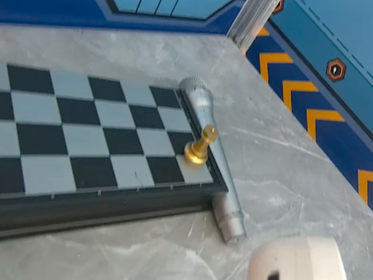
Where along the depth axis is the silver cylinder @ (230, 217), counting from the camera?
Maybe 428 millimeters.
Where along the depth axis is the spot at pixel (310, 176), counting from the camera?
Maybe 591 millimeters.
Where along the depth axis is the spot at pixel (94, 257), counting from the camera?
Maybe 370 millimeters.
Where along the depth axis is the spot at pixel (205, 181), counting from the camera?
Maybe 431 millimeters.
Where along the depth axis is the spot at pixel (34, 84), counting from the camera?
Maybe 417 millimeters.
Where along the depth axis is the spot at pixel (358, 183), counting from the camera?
Maybe 693 millimeters.
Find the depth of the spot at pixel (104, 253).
About 375 millimeters from the camera.
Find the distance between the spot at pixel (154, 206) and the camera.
Close to 406 millimeters.
